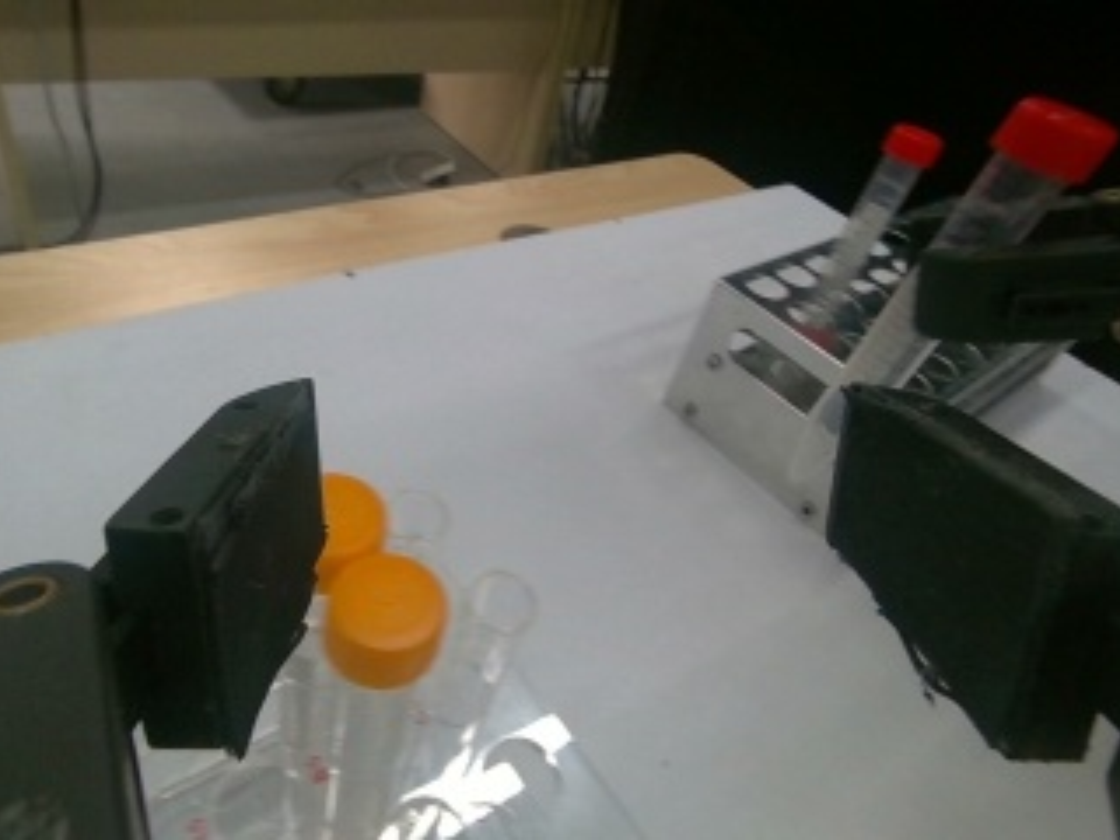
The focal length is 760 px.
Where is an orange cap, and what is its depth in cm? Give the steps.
Pixel: (390, 603)
Endpoints: (374, 688), (396, 557)
Apparent size = sqrt((396 - 374)^2 + (688 - 557)^2) = 133 px
Physical size ≈ 2.2 cm
Depth = focal length * physical size / apparent size = 760 * 2.2 / 133 = 12.6 cm
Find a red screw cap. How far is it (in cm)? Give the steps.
Pixel: (1055, 138)
Endpoints: (1010, 116), (1101, 162)
Apparent size = sqrt((1101 - 1010)^2 + (162 - 116)^2) = 102 px
Physical size ≈ 2.1 cm
Depth = focal length * physical size / apparent size = 760 * 2.1 / 102 = 15.6 cm
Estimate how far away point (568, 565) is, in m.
0.293
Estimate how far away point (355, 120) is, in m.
2.208
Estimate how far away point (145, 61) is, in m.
1.342
